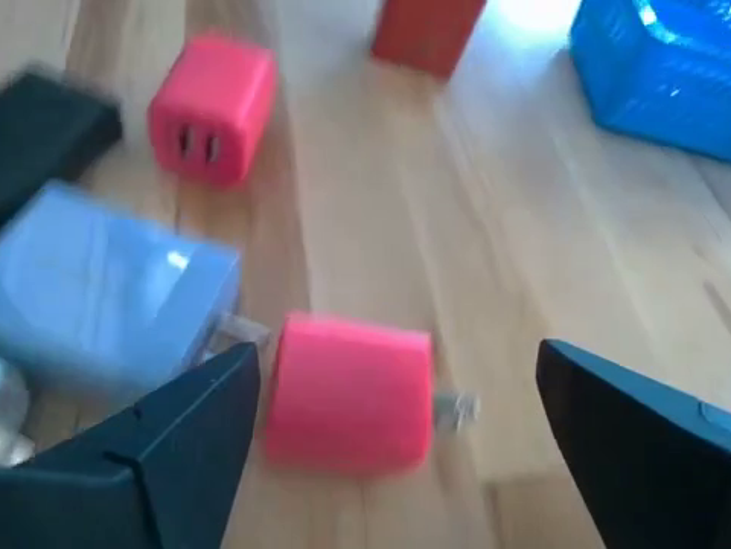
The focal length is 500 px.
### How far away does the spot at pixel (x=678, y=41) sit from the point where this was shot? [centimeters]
Measured from the camera, the spot at pixel (x=678, y=41) is 22.1 centimeters away.

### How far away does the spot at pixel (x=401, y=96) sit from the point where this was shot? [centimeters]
Measured from the camera, the spot at pixel (x=401, y=96) is 24.2 centimeters away.

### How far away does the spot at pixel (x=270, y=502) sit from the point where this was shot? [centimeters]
Measured from the camera, the spot at pixel (x=270, y=502) is 13.1 centimeters away.

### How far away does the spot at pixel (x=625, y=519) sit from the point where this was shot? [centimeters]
Measured from the camera, the spot at pixel (x=625, y=519) is 7.8 centimeters away.

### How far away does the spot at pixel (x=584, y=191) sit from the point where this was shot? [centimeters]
Measured from the camera, the spot at pixel (x=584, y=191) is 23.9 centimeters away.

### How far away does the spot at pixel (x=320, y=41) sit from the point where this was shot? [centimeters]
Measured from the camera, the spot at pixel (x=320, y=41) is 25.0 centimeters away.

